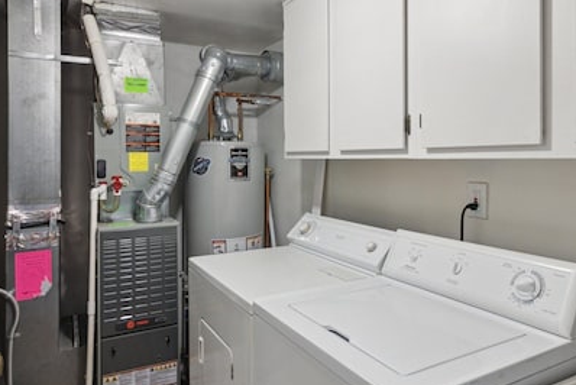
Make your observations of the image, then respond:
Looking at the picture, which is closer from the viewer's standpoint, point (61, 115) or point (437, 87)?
point (437, 87)

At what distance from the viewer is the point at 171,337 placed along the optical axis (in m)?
2.37

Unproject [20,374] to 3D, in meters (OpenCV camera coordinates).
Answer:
(-1.29, 0.88, 2.19)

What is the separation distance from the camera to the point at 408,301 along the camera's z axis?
1362mm

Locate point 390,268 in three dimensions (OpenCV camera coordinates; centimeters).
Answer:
(37, 28, 159)

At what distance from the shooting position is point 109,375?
88.2 inches

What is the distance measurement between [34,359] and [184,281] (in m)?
0.84

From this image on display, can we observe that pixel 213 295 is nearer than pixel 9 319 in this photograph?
Yes

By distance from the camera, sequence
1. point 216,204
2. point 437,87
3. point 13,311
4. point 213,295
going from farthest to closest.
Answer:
point 216,204 > point 13,311 > point 213,295 > point 437,87

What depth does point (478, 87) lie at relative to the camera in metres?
1.21

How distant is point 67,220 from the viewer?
7.61ft

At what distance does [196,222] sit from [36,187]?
2.76 feet

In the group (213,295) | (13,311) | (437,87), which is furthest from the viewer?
(13,311)

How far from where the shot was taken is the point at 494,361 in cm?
98

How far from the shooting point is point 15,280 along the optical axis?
213 centimetres

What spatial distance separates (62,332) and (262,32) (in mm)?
2074

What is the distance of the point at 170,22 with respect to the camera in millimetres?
2598

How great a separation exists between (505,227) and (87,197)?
1998 mm

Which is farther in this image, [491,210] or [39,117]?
[39,117]

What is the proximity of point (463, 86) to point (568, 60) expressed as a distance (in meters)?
0.29

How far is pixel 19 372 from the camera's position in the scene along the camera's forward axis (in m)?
2.18

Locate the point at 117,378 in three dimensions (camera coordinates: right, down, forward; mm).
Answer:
(-854, 939, 2257)

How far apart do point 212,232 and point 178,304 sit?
1.45 ft
